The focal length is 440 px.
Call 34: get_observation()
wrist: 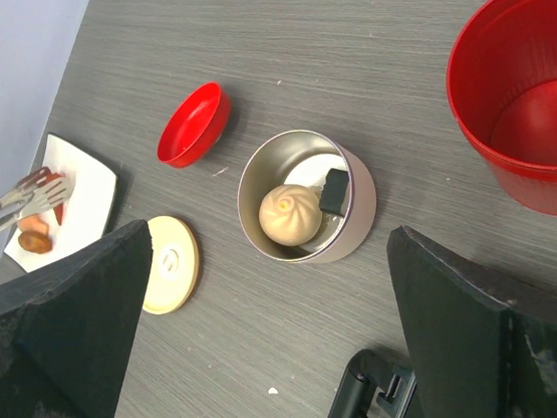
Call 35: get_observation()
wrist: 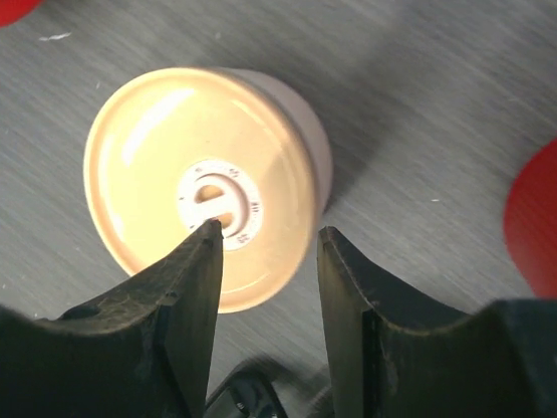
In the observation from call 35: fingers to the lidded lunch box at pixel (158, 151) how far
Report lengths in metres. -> ~0.08 m
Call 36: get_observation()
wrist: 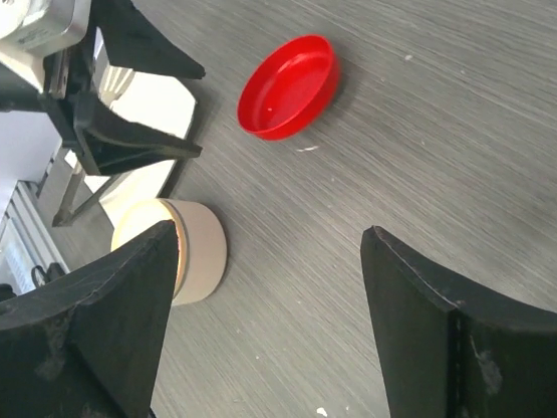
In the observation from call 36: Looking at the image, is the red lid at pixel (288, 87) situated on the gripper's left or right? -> right
